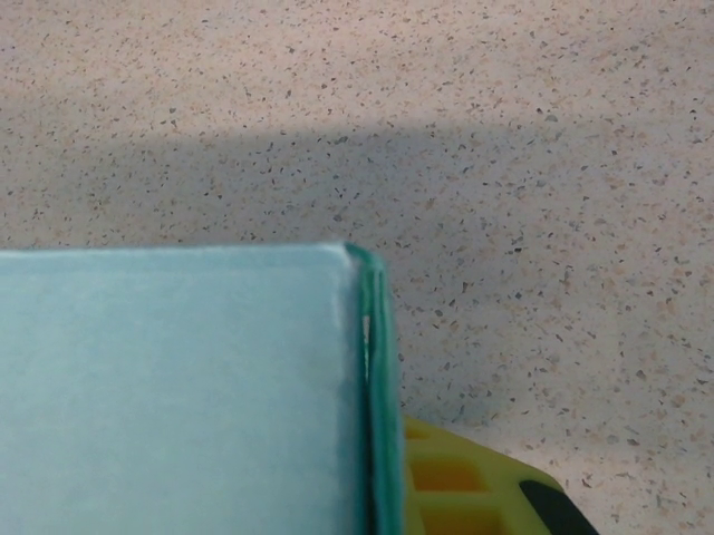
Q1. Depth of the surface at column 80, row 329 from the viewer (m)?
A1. 0.073

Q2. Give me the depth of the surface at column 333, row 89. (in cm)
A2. 23.6

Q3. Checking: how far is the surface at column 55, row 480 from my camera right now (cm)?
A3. 6.1

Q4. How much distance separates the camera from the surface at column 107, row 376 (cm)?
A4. 6.9

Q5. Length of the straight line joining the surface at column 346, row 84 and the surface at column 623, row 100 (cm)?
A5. 13.6

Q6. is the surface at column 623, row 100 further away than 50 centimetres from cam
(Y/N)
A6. N

